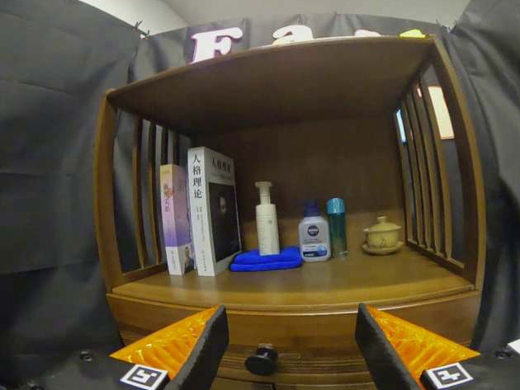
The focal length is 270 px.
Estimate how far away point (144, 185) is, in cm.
50.0
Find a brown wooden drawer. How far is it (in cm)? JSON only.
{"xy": [310, 337], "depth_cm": 28.9}
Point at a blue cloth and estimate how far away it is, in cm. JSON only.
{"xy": [248, 263], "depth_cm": 49.4}
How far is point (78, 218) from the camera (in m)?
0.720
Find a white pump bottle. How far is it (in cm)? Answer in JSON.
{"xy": [267, 209], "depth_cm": 56.2}
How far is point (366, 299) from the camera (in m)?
0.307
